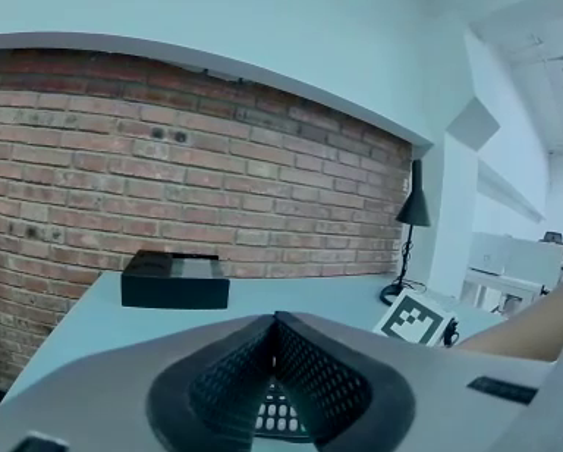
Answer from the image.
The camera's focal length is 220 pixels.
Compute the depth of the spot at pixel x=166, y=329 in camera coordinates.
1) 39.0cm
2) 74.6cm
1)
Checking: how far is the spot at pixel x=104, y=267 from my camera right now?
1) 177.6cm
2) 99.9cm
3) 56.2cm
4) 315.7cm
3)
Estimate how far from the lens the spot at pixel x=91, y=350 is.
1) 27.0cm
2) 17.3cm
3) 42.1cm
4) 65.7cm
1)
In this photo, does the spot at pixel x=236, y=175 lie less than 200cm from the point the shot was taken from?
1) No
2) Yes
2)
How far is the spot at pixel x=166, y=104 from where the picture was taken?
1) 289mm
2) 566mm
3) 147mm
2)
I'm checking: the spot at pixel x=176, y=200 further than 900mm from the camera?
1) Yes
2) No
2)
